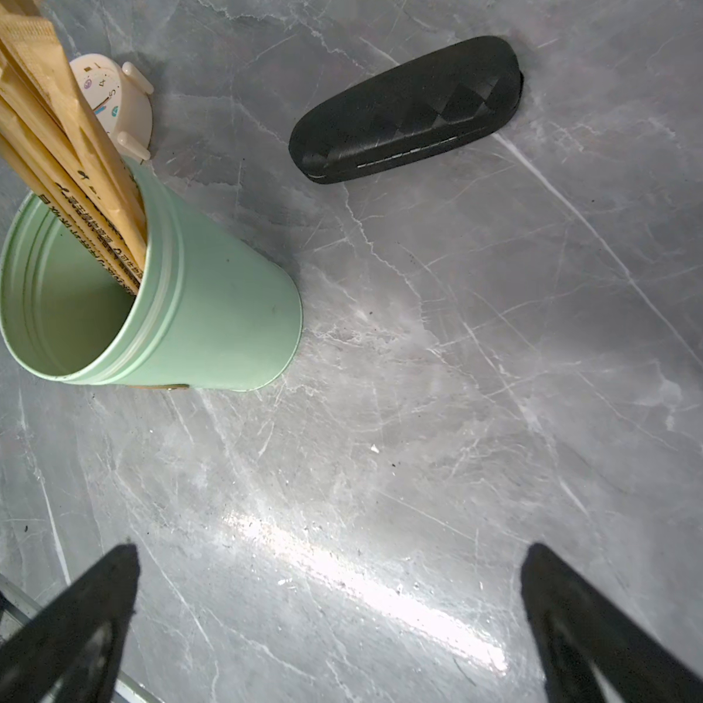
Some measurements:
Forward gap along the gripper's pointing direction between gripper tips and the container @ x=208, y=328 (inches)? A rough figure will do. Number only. 5
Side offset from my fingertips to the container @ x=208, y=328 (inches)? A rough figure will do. left by 2
